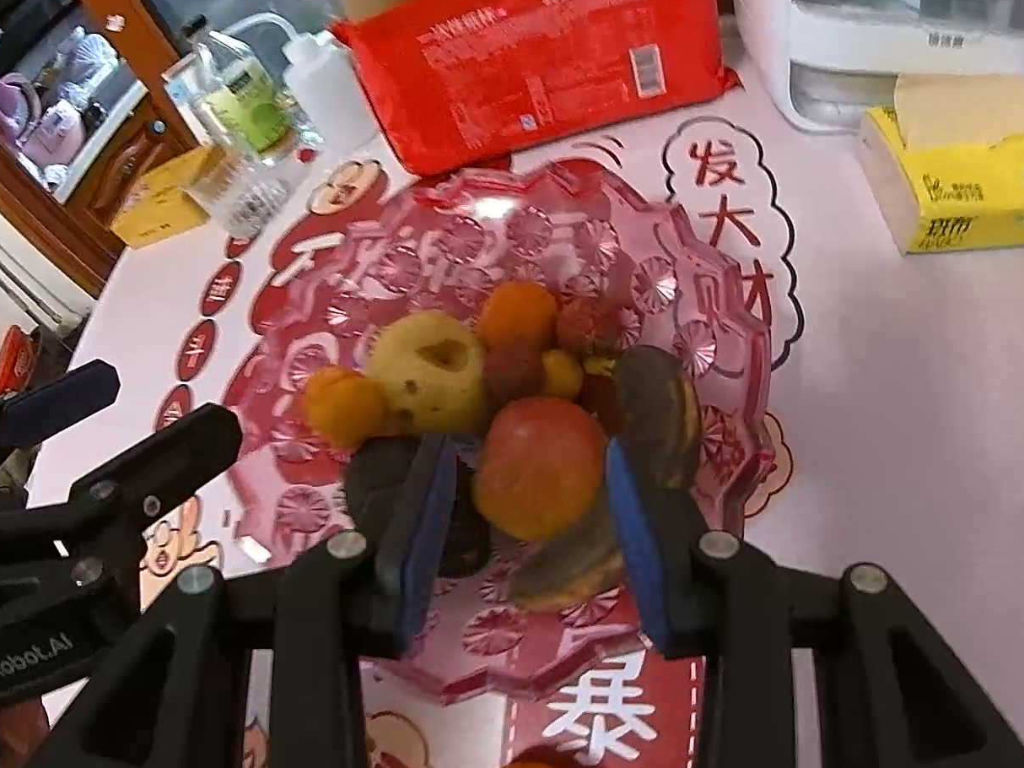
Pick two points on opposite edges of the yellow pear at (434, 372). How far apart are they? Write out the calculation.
True size ~ 6.2 cm
Edge pixels: (363, 372), (484, 372)
Size in the image = 484 - 363 = 121 px
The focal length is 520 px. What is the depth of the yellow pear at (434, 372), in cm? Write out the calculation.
Depth = focal length * true size / size in the image = 520 * 6.2 / 121 = 26.6 cm
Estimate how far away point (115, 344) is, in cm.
45.1
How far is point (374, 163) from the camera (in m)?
0.464
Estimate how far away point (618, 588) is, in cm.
17.7
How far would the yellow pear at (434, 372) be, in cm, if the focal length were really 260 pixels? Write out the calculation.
Depth = focal length * true size / size in the image = 260 * 6.2 / 121 = 13.3 cm
